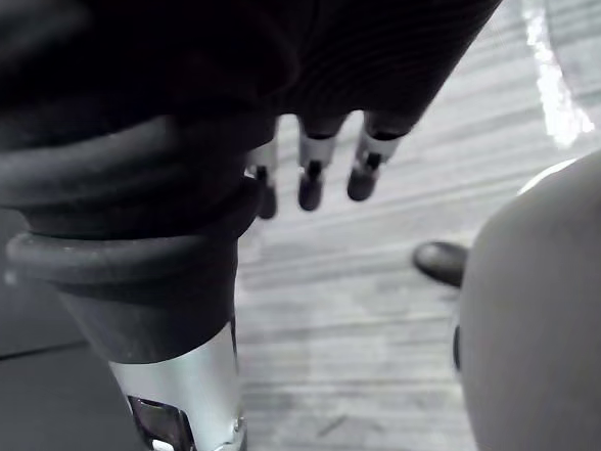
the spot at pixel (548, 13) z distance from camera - 46.8 centimetres
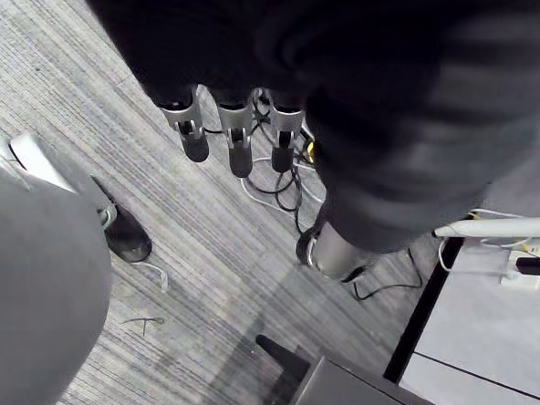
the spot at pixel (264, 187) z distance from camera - 70.4 centimetres
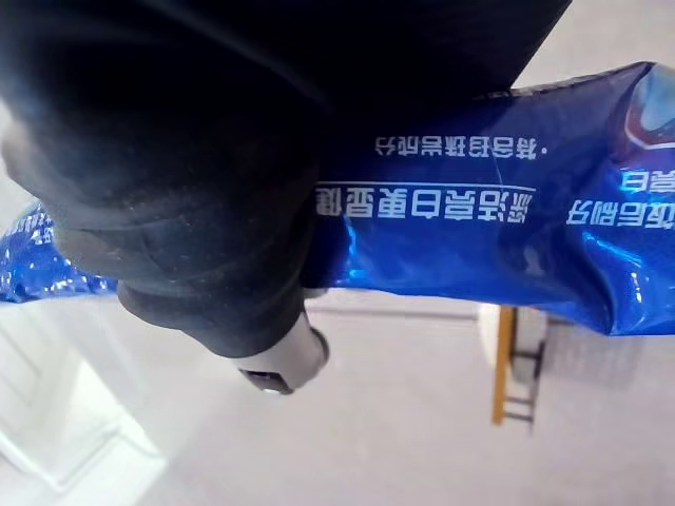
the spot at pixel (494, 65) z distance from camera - 6.8 centimetres
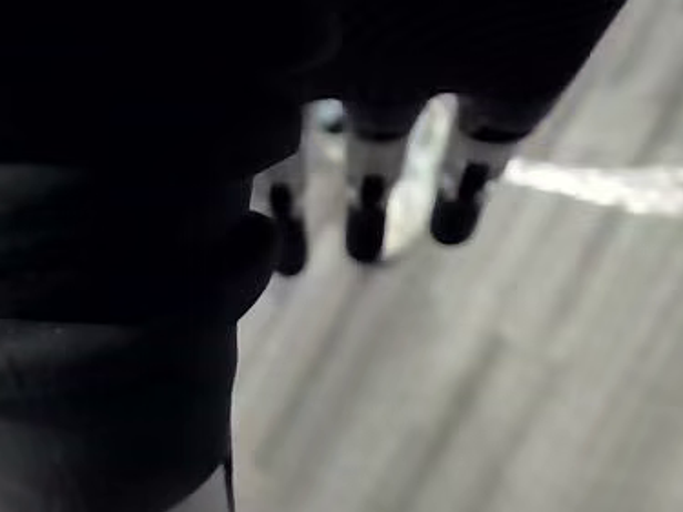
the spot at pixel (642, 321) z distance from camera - 48.0 centimetres
